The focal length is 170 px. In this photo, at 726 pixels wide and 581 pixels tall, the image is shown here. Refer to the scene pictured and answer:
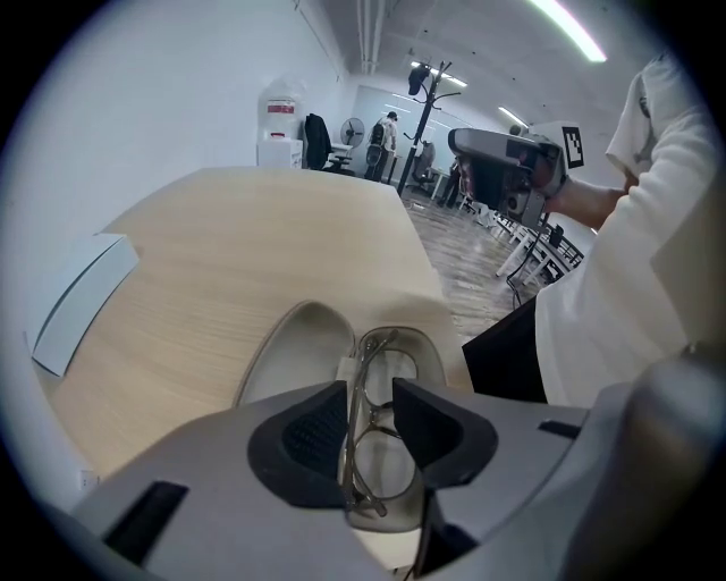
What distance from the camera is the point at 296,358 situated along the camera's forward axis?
15.5 centimetres

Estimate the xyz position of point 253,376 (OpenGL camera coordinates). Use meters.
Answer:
(-0.104, -0.078, -0.133)

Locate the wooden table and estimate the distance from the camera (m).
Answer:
(251, 240), 0.261 m

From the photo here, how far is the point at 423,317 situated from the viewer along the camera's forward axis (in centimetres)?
23.2

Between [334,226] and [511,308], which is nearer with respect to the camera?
[334,226]

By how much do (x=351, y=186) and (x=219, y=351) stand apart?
0.624 metres

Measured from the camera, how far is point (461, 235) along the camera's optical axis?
8.143 ft

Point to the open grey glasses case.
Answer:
(297, 346)

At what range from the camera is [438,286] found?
286 millimetres

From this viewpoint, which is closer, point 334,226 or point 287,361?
point 287,361

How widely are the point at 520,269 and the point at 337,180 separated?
300.1 centimetres

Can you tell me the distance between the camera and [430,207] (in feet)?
10.075

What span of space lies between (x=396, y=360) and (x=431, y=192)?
439.0cm

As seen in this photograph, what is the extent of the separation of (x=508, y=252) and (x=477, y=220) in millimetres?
1176

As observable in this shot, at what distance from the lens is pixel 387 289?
0.826ft

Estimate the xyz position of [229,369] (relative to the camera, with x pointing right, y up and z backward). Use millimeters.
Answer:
(-132, -75, -132)

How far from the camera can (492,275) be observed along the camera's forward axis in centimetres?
189.0

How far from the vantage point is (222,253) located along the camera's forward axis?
0.226 m

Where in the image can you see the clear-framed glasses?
(365, 430)
